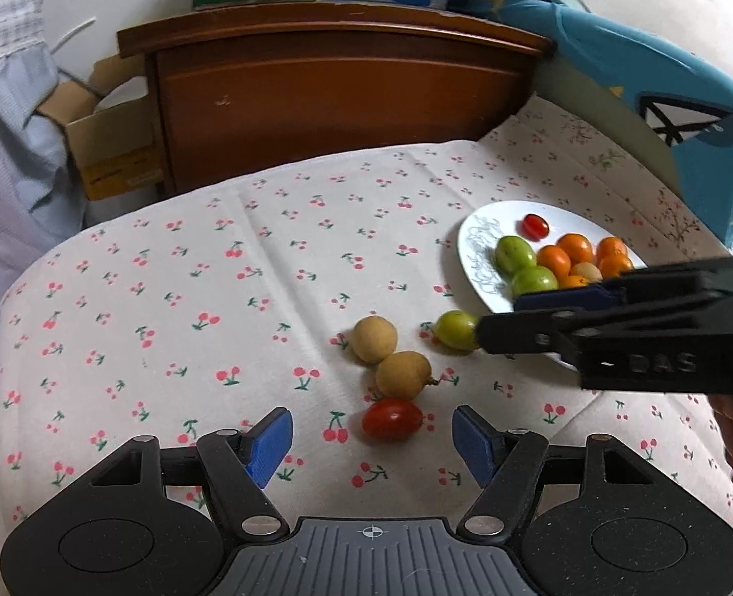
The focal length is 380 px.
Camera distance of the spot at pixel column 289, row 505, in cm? 15.5 cm
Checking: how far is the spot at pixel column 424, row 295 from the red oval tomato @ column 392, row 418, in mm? 104 mm
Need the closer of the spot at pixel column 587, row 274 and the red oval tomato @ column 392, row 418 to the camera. the red oval tomato @ column 392, row 418
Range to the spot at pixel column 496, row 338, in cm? 16.3 cm
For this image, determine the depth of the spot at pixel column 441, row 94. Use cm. 39.9 cm
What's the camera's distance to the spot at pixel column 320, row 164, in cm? 36.1 cm
